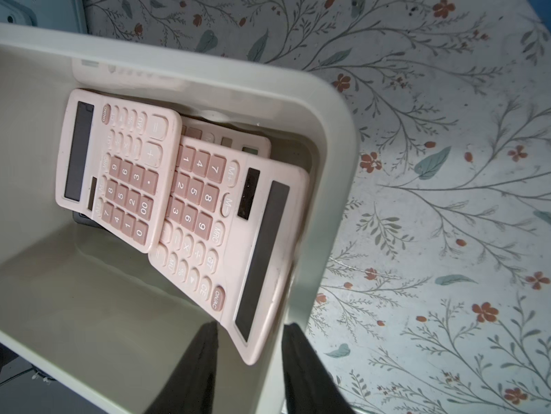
<question>Which has the larger distance to the camera, the pink calculator at (117, 173) or the storage box at (338, 118)?</question>
<answer>the pink calculator</answer>
<question>From this vantage point, how far off is pixel (392, 151)? In cm, please.</question>
<answer>22.9 cm</answer>
<question>is pixel (90, 302) further away than 9 cm from cam
Return a boolean.</question>
<answer>true</answer>
